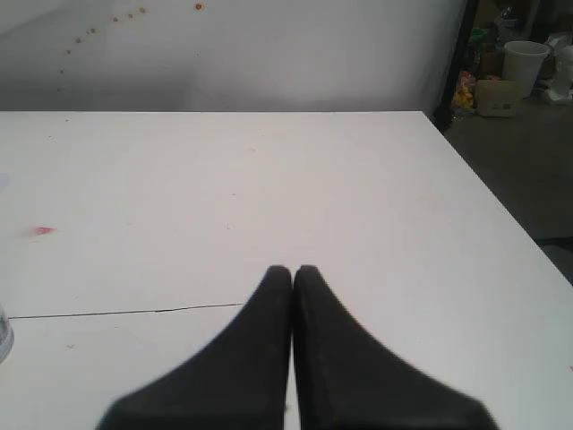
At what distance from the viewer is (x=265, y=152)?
566 millimetres

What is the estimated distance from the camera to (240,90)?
0.753 m

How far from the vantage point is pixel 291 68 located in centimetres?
73.3

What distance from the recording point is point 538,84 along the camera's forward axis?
8.364 feet

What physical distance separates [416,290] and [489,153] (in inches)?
72.69

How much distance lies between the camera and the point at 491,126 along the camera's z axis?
7.384 ft

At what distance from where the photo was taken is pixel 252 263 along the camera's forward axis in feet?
1.285

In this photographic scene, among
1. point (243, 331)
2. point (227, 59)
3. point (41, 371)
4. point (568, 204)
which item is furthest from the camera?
point (568, 204)

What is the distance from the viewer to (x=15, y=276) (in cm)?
36.6

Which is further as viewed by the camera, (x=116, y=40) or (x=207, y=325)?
(x=116, y=40)

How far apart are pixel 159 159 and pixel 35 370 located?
0.963 feet

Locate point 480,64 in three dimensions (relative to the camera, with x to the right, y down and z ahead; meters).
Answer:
(1.090, -0.746, 2.493)

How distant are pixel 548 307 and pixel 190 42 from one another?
601 millimetres

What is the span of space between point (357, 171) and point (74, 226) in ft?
1.035

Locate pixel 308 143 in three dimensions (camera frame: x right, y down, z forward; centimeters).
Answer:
(3.1, -7.2, 59.3)

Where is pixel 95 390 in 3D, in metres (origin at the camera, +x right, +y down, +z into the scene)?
(-0.122, 0.124, 0.286)

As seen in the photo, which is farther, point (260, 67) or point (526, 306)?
point (260, 67)

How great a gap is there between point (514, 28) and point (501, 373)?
2.773 metres

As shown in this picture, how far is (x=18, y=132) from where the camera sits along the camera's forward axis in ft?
1.912

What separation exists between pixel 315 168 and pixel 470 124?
6.519 ft

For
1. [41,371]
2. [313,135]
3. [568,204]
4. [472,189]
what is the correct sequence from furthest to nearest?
[568,204] > [313,135] > [472,189] > [41,371]

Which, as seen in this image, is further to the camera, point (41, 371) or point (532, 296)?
point (532, 296)

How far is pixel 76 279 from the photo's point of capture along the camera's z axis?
36.8 centimetres
